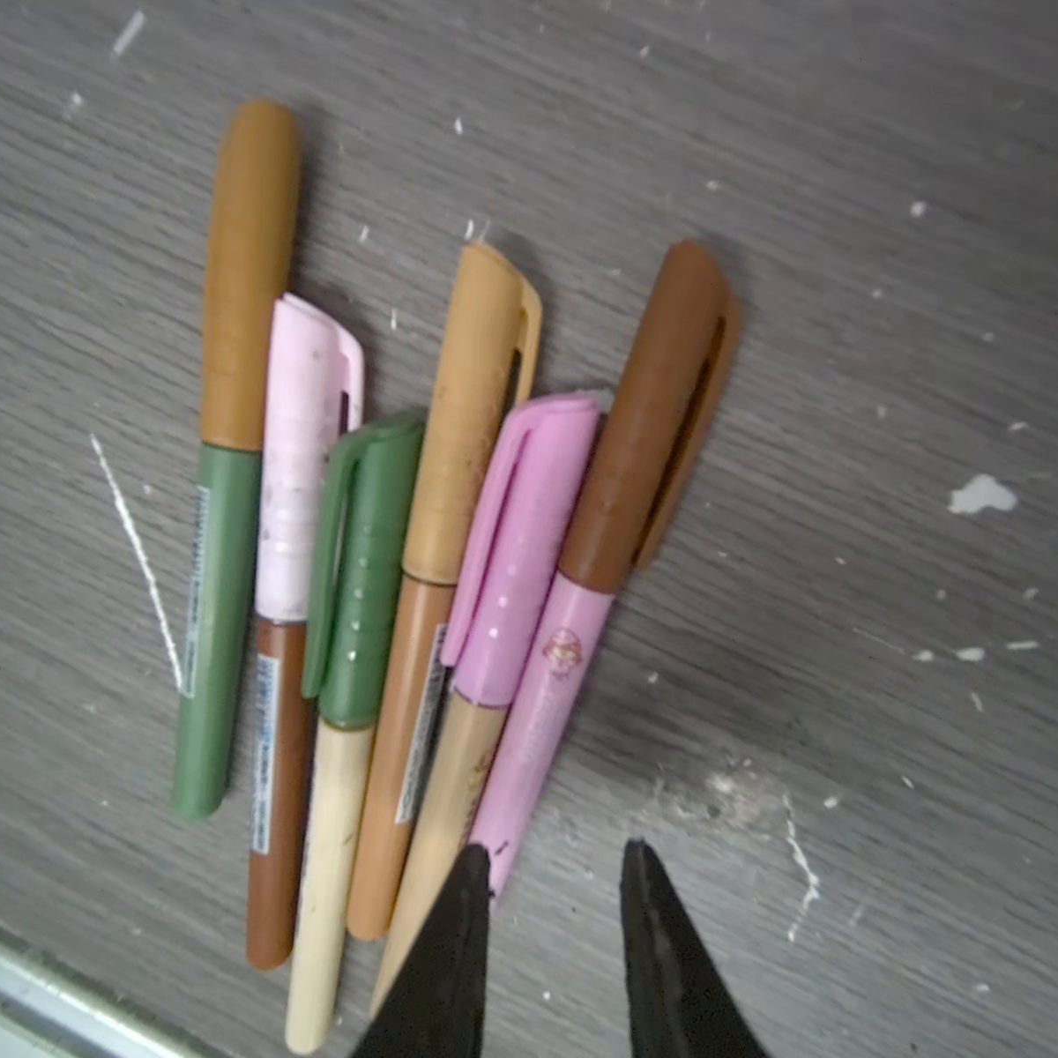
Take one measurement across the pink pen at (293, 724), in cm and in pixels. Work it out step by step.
True size ≈ 13.5 cm
Edges: (279, 964), (319, 310)
Apparent size = √((319 - 279)² + (964 - 310)²) = 655 px
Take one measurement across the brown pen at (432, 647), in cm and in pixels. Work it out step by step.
True size ≈ 13.5 cm
Edges: (376, 938), (507, 261)
Apparent size = √((507 - 376)² + (938 - 261)²) = 690 px
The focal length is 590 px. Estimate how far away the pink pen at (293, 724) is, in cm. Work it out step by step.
Depth = focal length · true size / apparent size = 590 · 13.5 / 655 = 12.2 cm
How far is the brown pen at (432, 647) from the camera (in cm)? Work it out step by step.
Depth = focal length · true size / apparent size = 590 · 13.5 / 690 = 11.5 cm
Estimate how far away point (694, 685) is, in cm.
12.1
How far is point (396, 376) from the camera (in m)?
0.12
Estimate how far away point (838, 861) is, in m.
0.12
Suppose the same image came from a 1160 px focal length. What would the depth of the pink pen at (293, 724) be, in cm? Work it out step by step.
Depth = focal length · true size / apparent size = 1160 · 13.5 / 655 = 23.9 cm
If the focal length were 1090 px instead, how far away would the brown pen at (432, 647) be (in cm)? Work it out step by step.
Depth = focal length · true size / apparent size = 1090 · 13.5 / 690 = 21.3 cm
